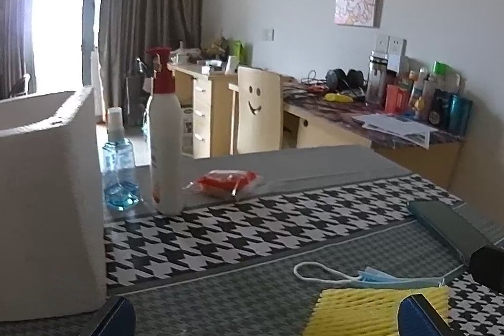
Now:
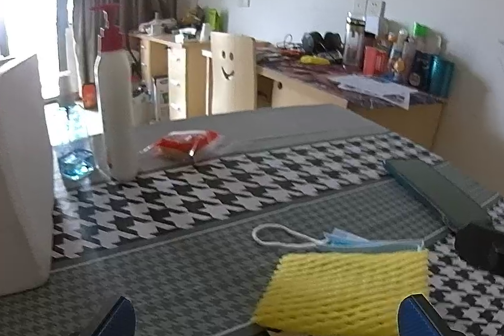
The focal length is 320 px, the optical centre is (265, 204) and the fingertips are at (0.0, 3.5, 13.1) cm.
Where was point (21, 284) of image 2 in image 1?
[78, 307]
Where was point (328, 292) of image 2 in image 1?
[364, 322]
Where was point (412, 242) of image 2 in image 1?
[433, 280]
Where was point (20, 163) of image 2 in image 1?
[87, 197]
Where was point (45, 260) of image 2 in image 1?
[103, 286]
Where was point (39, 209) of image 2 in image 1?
[97, 238]
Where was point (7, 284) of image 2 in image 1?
[63, 306]
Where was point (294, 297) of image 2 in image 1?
[334, 326]
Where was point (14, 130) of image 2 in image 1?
[82, 167]
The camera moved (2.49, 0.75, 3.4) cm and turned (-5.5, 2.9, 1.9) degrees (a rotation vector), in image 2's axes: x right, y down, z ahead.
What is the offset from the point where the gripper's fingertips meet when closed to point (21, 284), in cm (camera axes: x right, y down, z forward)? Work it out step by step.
Match in image 1: (78, 307)
Lens distortion: too large to triangulate
Depth by eye ~ 18.8 cm
Right of the camera ~ -18.8 cm
Down from the camera ~ 6.1 cm
Offset = (right, down, depth) - fingertips = (-18.8, 6.1, 18.8) - (0.0, 3.5, 13.1) = (-18.8, 2.6, 5.7) cm
Between the fingers? no
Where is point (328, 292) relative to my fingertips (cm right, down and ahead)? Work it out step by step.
Match in image 1: (364, 322)
Lens distortion: too large to triangulate
Depth by eye ~ 19.8 cm
Right of the camera ~ 4.1 cm
Down from the camera ~ 5.7 cm
Offset = (right, down, depth) - fingertips = (4.1, 5.7, 19.8) - (0.0, 3.5, 13.1) = (4.1, 2.2, 6.7) cm
Between the fingers? no
